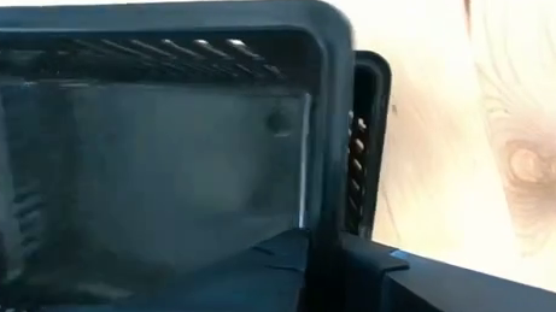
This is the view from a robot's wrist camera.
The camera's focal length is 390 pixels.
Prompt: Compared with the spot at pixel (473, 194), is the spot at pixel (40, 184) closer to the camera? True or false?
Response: False

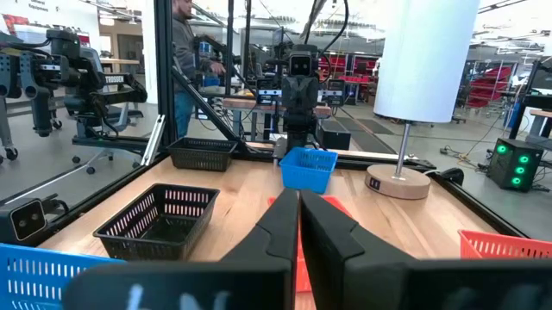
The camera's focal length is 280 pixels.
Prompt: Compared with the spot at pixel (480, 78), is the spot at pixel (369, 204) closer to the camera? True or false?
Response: True

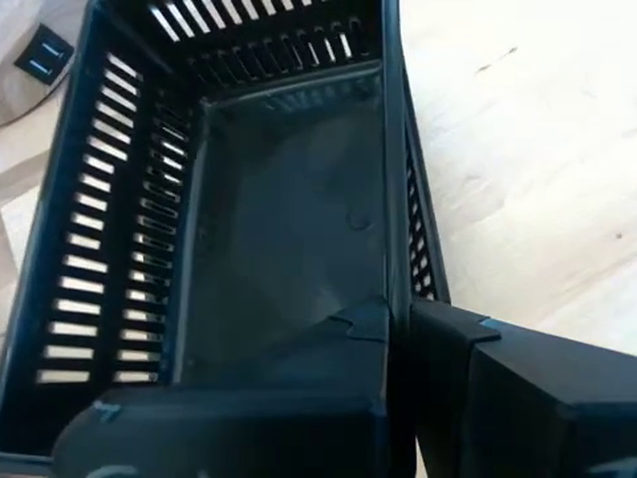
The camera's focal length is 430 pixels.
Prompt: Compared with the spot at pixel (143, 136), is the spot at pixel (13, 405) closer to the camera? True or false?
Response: True

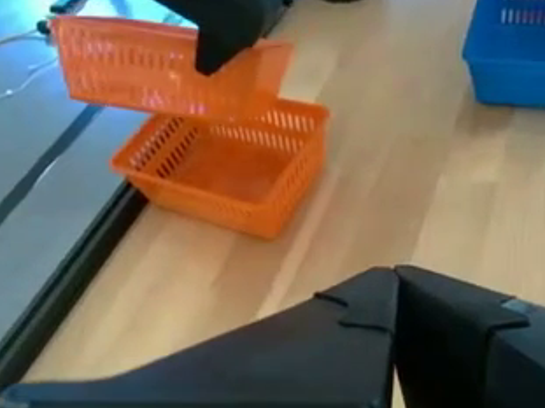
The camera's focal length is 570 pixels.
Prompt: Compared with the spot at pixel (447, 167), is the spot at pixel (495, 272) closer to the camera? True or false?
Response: True

